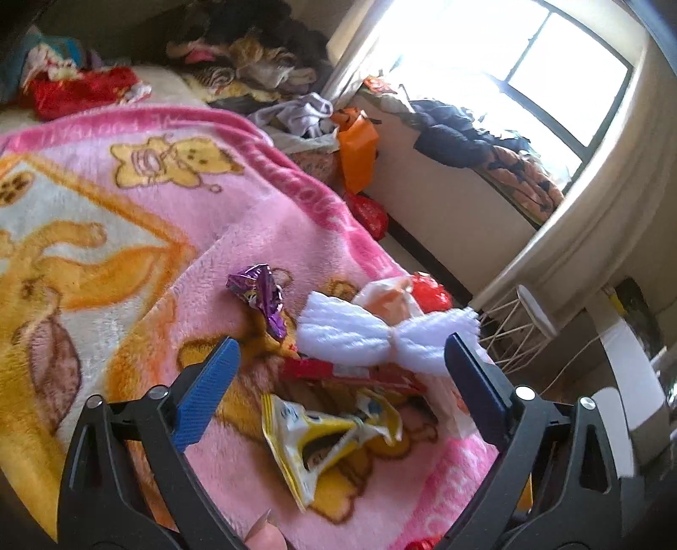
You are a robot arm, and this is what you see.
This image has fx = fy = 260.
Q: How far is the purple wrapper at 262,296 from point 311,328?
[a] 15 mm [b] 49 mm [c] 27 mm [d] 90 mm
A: [b]
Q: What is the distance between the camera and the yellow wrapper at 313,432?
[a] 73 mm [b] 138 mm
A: [b]
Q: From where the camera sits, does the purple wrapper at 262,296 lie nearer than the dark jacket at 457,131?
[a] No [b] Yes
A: [b]
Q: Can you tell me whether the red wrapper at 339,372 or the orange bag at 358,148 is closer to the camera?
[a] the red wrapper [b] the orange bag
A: [a]
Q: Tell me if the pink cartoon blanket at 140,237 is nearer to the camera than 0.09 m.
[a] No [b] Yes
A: [a]
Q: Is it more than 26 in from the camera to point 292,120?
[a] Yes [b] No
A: [a]
